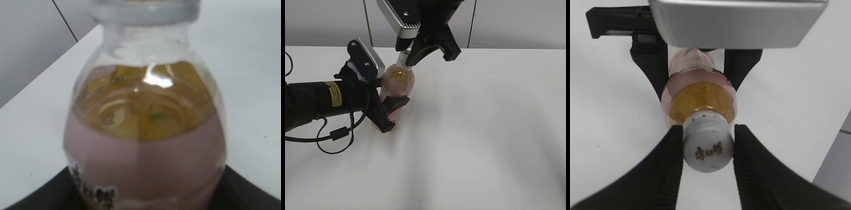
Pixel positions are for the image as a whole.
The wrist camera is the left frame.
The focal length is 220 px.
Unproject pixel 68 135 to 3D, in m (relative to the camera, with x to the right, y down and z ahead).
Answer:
(-0.110, 0.057, 0.329)

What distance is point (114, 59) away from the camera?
42.6cm

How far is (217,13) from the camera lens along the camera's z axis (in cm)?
42.9

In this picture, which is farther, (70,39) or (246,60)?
(70,39)

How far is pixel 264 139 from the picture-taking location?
243mm

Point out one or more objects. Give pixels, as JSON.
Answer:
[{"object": "bottle", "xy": [144, 145]}]

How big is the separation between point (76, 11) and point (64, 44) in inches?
3.67

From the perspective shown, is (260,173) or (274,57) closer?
(260,173)

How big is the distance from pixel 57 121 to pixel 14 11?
274 millimetres

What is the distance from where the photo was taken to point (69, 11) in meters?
0.555

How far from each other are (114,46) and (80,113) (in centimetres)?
17.8

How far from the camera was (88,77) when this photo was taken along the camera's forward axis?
0.410 metres

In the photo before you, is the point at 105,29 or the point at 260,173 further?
the point at 105,29

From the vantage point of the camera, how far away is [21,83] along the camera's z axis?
50.9 cm

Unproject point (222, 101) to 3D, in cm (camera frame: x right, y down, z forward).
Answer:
(11.0, 0.5, 29.3)

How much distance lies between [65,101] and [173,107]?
0.197 meters

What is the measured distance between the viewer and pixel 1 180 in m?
0.307

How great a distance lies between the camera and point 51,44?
0.541m
